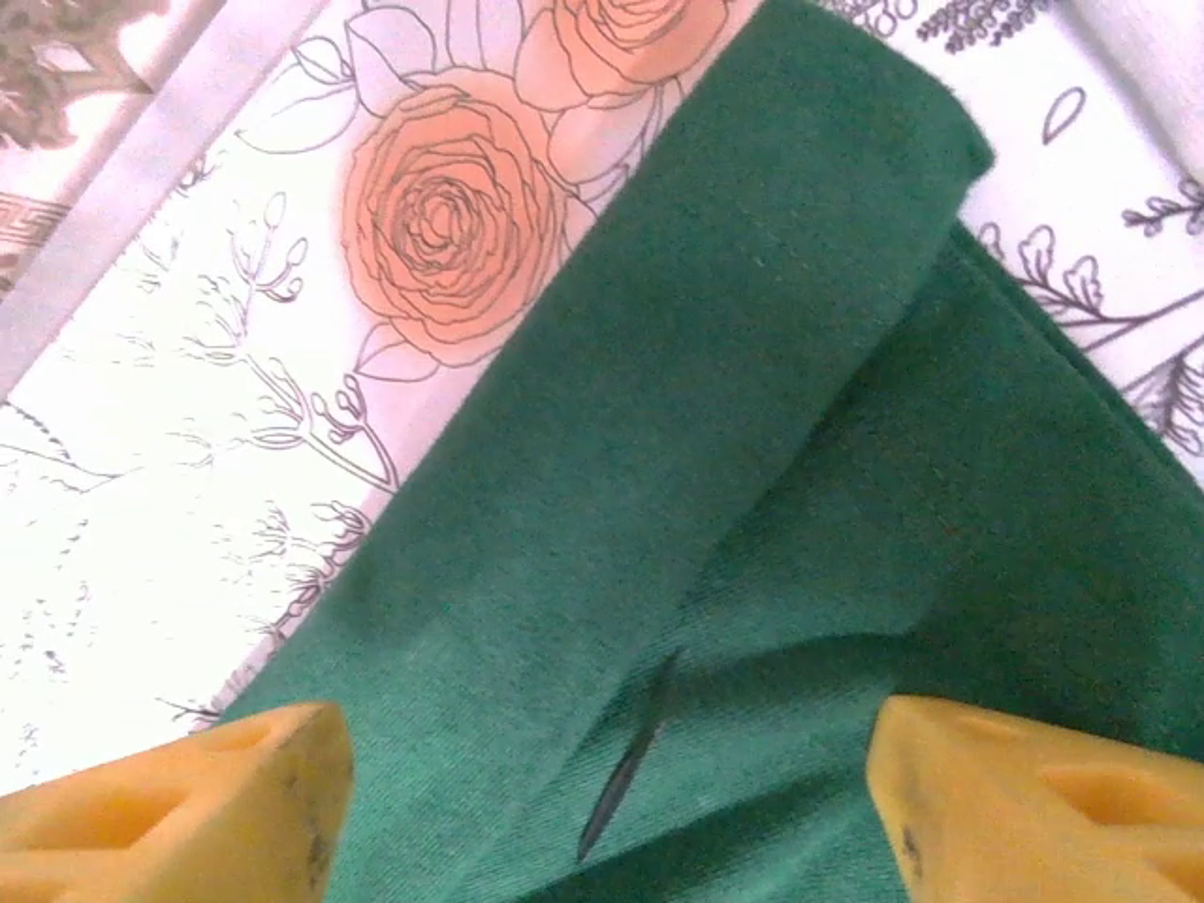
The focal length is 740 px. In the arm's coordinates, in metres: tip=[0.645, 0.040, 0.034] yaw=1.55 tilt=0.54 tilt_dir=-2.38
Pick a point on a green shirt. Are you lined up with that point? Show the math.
Green shirt: pixel (791, 567)
Going straight down, the gripper lands at: (627, 719)
Gap right in the image ≈ 0.021 m
Gap up in the image ≈ 0.021 m
Image right, in the arm's axes = (cos(yaw), sin(yaw)) = (cos(1.55), sin(1.55)) = (0.021, 1.000)
Image up, in the arm's axes = (-sin(yaw), cos(yaw)) = (-1.000, 0.021)
Move = gap right × image right + gap up × image up = 0.021 × (0.021, 1.000) + 0.021 × (-1.000, 0.021) = (-0.021, 0.021) m
Goal = tip + move = (0.645, 0.040) + (-0.021, 0.021) = (0.624, 0.061) m
Distance to move = √((-0.021)² + 0.021²) = 0.030 m
Lined up (within 0.02 m)? 0.030 ≥ 0.02, so no
